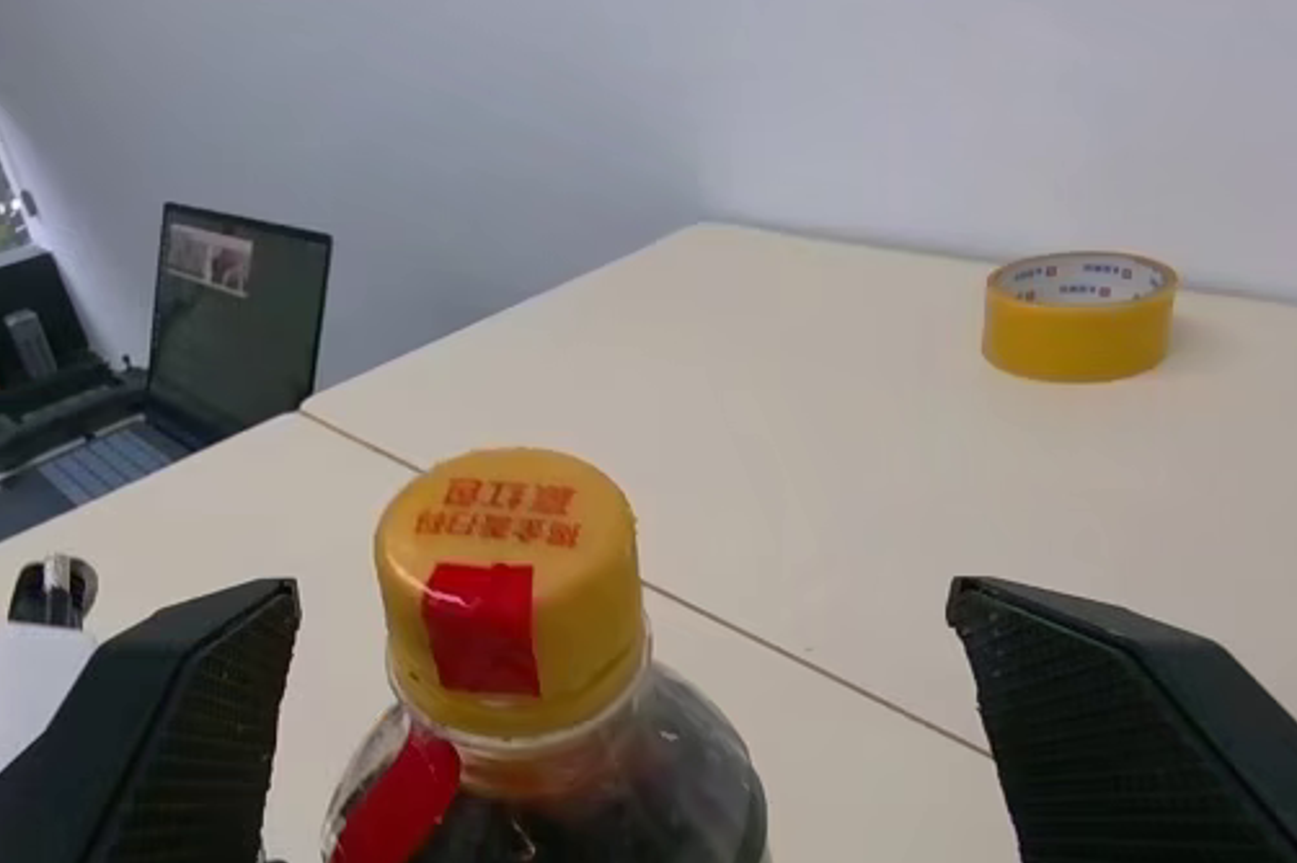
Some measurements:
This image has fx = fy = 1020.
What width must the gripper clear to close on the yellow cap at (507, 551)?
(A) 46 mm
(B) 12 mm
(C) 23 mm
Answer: C
